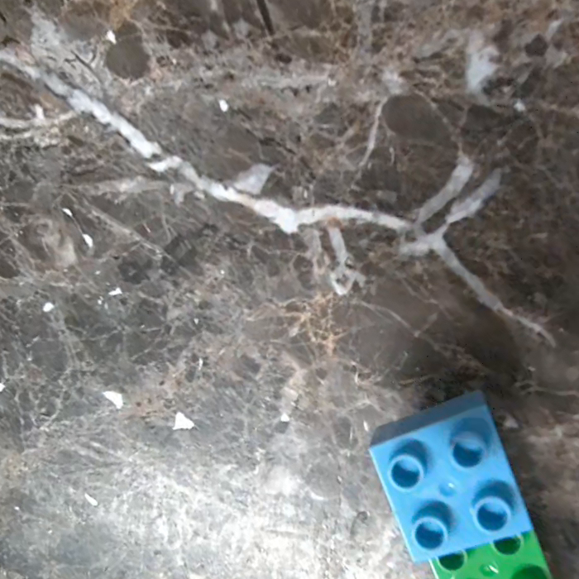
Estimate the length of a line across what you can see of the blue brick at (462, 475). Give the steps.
Real span ≈ 3.1 cm
Edge pixels: (390, 502), (506, 459)
Span in pixels = √((506 − 390)² + (502 − 459)²) = 124 px
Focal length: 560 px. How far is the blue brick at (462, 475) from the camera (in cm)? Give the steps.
Distance = focal length × real span / span in pixels = 560 × 3.1 / 124 = 14.0 cm
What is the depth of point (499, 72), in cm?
16.2
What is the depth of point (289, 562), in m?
0.200
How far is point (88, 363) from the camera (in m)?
0.210
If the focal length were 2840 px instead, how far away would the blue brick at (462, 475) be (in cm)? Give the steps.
Distance = focal length × real span / span in pixels = 2840 × 3.1 / 124 = 71.0 cm
